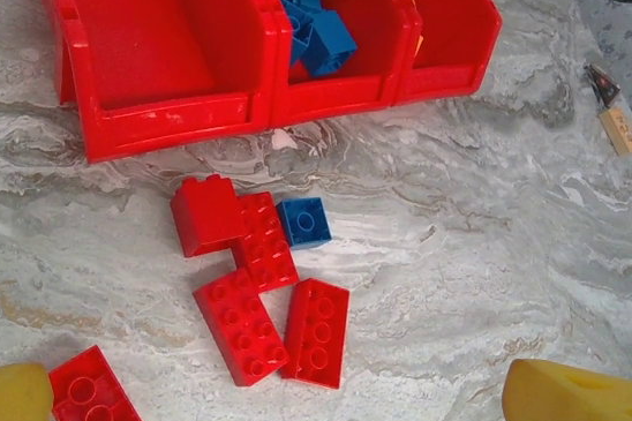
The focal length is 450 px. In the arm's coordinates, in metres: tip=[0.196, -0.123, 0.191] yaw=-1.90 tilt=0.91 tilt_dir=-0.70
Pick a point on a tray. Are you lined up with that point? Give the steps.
Tray: at (172, 113)
Spot straight below the gripper: (133, 393)
Offset right in the image ≈ -0.001 m
Offset up in the image ≈ 0.152 m
Image right, in the arm's axes = (cos(yaw), sin(yaw)) = (cos(-1.90), sin(-1.90)) = (-0.323, -0.946)
Image up, in the arm's axes = (-sin(yaw), cos(yaw)) = (0.946, -0.323)
Move = offset right * image right + offset up * image up = -0.001 * (-0.323, -0.946) + 0.152 * (0.946, -0.323) = (0.144, -0.048) m
New position = tip + move = (0.196, -0.123) + (0.144, -0.048) = (0.340, -0.171) m
Distance to move = sqrt(0.144^2 + (-0.048)^2) = 0.152 m
Lined up (within 0.02 m)? 0.152 >= 0.02, so no
